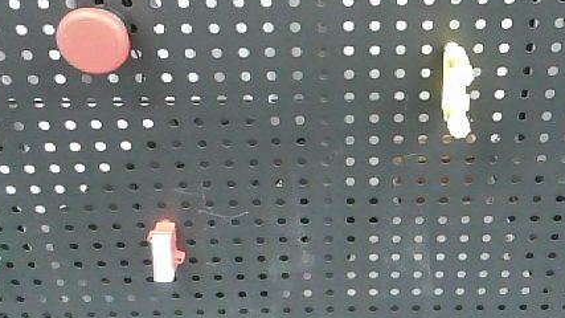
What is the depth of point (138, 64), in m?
0.393
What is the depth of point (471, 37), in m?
0.391
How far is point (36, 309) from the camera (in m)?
0.478
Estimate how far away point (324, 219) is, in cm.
44.9
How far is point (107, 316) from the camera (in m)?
0.481
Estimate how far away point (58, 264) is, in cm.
45.8
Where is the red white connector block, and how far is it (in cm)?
(167, 255), 43.7 cm
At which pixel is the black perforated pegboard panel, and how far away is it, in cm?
(246, 96), 40.4 cm
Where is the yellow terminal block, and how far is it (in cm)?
(455, 100), 36.7 cm
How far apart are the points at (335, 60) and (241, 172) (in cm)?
10.1
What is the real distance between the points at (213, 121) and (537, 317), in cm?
28.1
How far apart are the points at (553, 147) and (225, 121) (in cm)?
21.4
